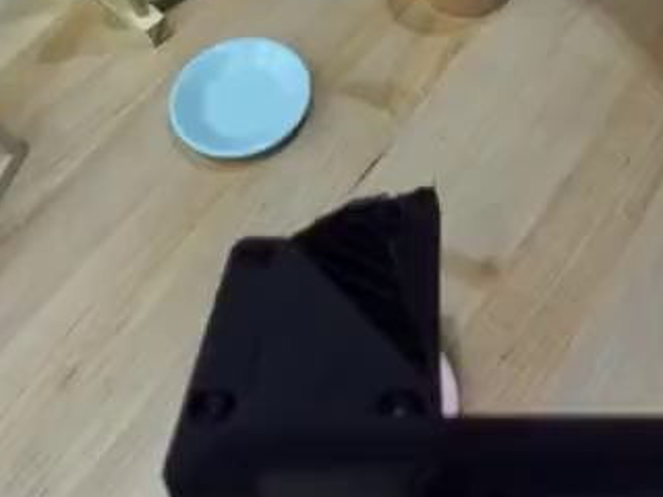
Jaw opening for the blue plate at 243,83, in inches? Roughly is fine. roughly 3 in
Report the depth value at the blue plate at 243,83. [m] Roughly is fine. Maybe 0.43 m.
